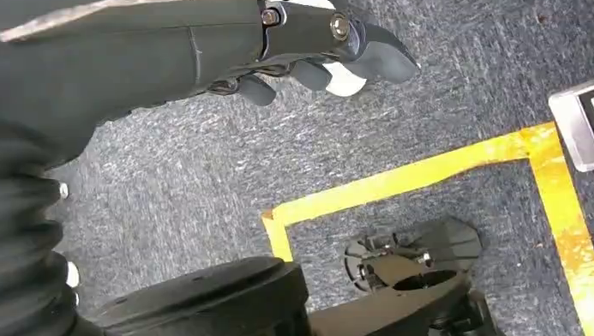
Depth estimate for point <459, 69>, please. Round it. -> around 56 centimetres
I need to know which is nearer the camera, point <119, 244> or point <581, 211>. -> point <581, 211>
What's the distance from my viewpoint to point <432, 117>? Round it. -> around 58 centimetres
